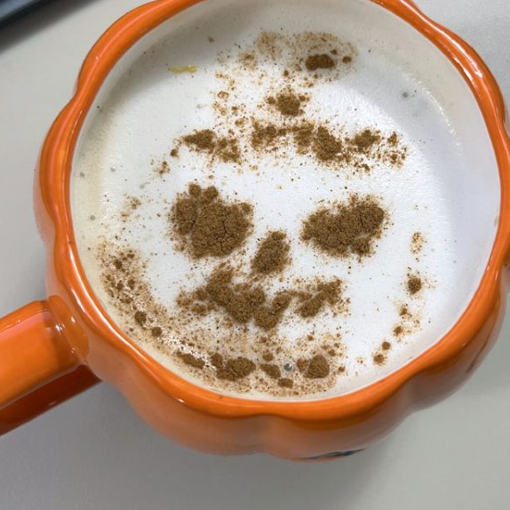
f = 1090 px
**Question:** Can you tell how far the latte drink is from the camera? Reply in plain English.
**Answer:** Looking through the camera, the latte drink is about 233 millimetres away.

